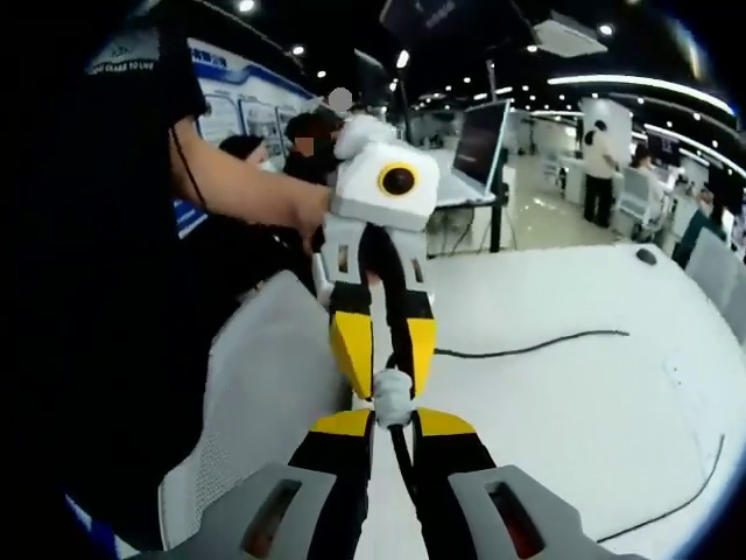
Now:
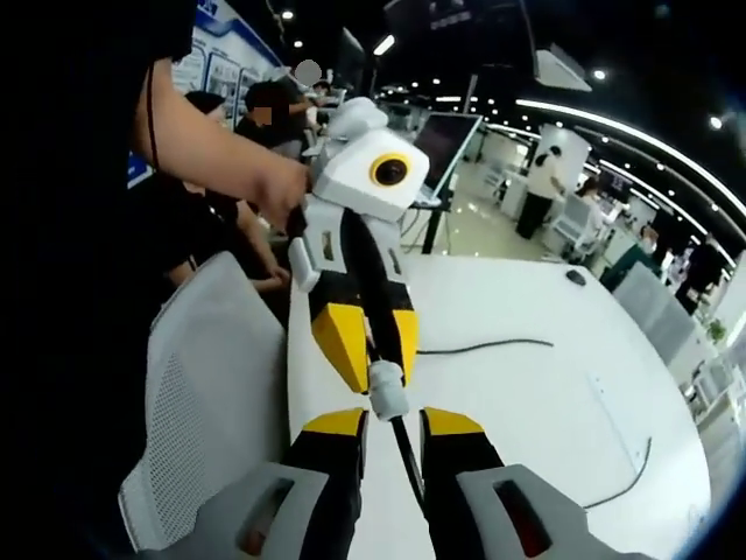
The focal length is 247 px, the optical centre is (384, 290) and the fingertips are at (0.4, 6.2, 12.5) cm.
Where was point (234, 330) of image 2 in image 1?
[297, 345]
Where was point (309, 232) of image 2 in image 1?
[326, 248]
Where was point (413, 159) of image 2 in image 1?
[417, 165]
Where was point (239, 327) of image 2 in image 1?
[301, 340]
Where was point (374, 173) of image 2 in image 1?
[382, 185]
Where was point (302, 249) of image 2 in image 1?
[319, 263]
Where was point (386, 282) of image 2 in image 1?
[404, 292]
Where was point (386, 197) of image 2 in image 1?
[401, 207]
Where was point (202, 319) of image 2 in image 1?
[262, 335]
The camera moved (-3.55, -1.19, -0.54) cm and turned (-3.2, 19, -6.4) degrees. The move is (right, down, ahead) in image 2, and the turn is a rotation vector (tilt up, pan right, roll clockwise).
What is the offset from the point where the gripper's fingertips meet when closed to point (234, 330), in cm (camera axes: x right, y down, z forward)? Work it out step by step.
Match in image 1: (297, 345)
Lens distortion: too large to triangulate
Estimated depth ≈ 27.4 cm
Right of the camera ≈ -19.2 cm
Down from the camera ≈ 5.2 cm
Offset = (right, down, depth) − fingertips = (-19.2, 5.2, 27.4) − (0.4, 6.2, 12.5) = (-19.6, -1.0, 14.9) cm
Between the fingers? no
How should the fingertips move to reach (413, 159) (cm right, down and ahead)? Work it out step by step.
Match in image 1: (417, 165)
Lens distortion: large, but it mostly cancels out here
Corrected for the turn = (417, 165) rotated by (3.2, -19, 6.4) degrees = (349, 147)
Shift in x = 349 − 413 = -64 px
Pixels from centre = 349 − 384 = -35 px
Depth = (focal length × move right − pixels from centre × move ahead) ÷ shift = (247 × (-3.55) − (-35) × (-0.54)) ÷ (-64) = (-876.85 − 18.9) ÷ (-64) = -895.75 ÷ (-64) = 14.0 cm
Right of the camera ≈ 1.8 cm
Down from the camera ≈ -8.3 cm
Offset = (right, down, depth) − fingertips = (1.8, -8.3, 14.0) − (0.4, 6.2, 12.5) = (1.4, -14.5, 1.5) cm
Between the fingers? no
